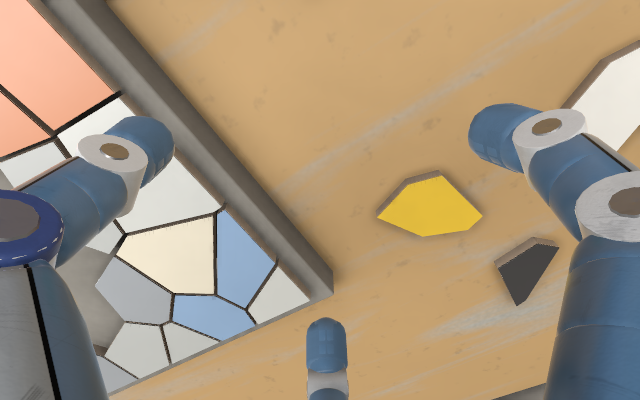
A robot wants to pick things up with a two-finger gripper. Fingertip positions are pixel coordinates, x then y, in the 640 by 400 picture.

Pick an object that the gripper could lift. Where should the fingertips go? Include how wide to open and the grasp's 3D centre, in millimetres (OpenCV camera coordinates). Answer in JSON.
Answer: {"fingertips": [[403, 232], [456, 168]], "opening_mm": 70, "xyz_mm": [88, 2, 297]}

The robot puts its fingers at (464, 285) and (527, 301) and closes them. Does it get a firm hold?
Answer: No

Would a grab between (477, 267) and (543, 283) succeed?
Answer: Yes

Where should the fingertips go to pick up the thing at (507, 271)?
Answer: [[480, 264], [548, 273]]

